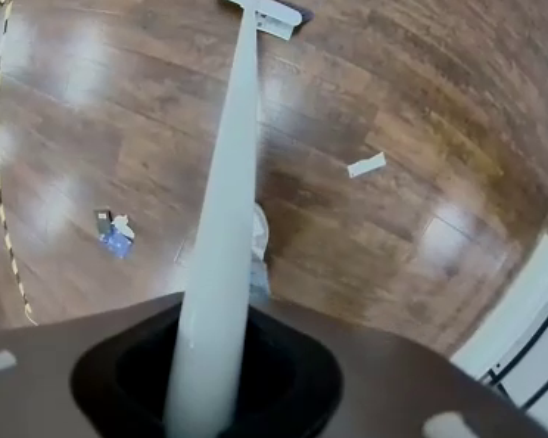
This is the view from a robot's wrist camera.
### distance from the white paper scrap at (367, 164) to the trash at (114, 235)?
[a] 390.5 cm [b] 81.6 cm [c] 854.1 cm [d] 178.5 cm
b

### distance from the spot at pixel (58, 300) to the spot at pixel (204, 193)?
[a] 222.7 cm [b] 106.1 cm
b

### distance from the spot at pixel (273, 291) to the spot at pixel (184, 252)?
[a] 30.2 cm [b] 64.8 cm
a

### distance from the spot at pixel (178, 248) to the spot at pixel (176, 89)?
[a] 47.7 cm [b] 86.8 cm [c] 158.1 cm
a

